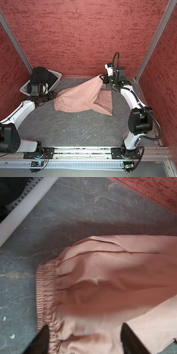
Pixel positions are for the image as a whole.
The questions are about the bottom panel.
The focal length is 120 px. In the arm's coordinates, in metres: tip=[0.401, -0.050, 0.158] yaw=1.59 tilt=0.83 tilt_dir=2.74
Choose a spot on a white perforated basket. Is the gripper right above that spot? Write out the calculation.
White perforated basket: at (6, 227)
Going straight down, the gripper lands at: (56, 315)
Offset right in the image ≈ -0.069 m
Offset up in the image ≈ 0.088 m
Image right, in the arm's axes = (cos(yaw), sin(yaw)) = (cos(1.59), sin(1.59)) = (-0.019, 1.000)
Image up, in the arm's axes = (-sin(yaw), cos(yaw)) = (-1.000, -0.019)
Move = offset right × image right + offset up × image up = -0.069 × (-0.019, 1.000) + 0.088 × (-1.000, -0.019) = (-0.087, -0.071) m
New position = tip + move = (0.401, -0.050) + (-0.087, -0.071) = (0.314, -0.121) m
Distance to move = √((-0.087)² + (-0.071)²) = 0.112 m
Lined up (within 0.02 m)? 0.112 ≥ 0.02, so no
